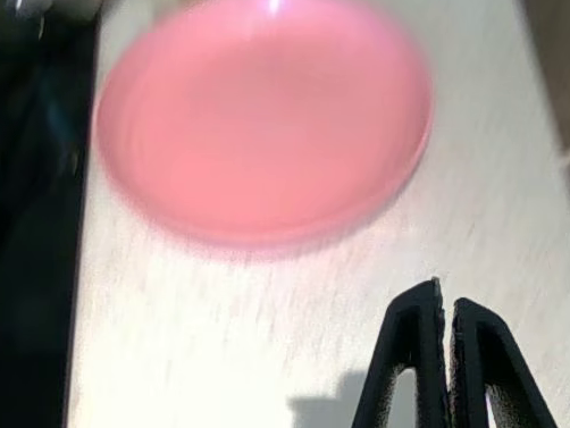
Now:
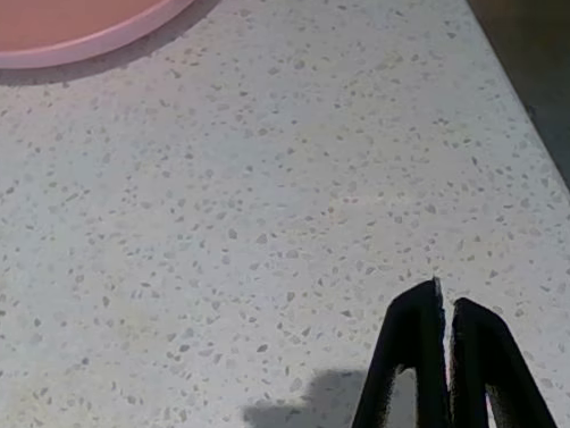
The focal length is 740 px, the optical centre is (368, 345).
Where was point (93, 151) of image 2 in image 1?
[262, 324]
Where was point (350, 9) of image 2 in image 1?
[490, 238]
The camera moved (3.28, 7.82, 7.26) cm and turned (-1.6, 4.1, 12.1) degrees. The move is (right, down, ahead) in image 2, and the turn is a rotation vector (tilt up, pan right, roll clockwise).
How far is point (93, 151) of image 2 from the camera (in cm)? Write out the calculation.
Same point in image 1: (262, 324)
Lens distortion: small
Without the rotation = (262, 324) rotated by (1.6, -4.1, -12.1) degrees = (203, 332)
Parallax in y = 332 − 151 = 181 px
Pixels from centre = 332 − 345 = -13 px
Depth = (focal length × move down − pixels from centre × move ahead) / parallax = (740 × 7.82 − (-13) × 7.26) / 181 = (5786.8 − (-94.38)) / 181 = 5881.18 / 181 = 32.5 cm
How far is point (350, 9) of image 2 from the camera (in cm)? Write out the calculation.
Same point in image 1: (490, 238)
Lens distortion: small
Without the rotation = (490, 238) rotated by (1.6, -4.1, -12.1) degrees = (410, 200)
Parallax in y = 200 − 9 = 191 px
Pixels from centre = 200 − 345 = -145 px
Depth = (focal length × move down − pixels from centre × move ahead) / parallax = (740 × 7.82 − (-145) × 7.26) / 191 = (5786.8 − (-1052.7)) / 191 = 6839.5 / 191 = 35.8 cm
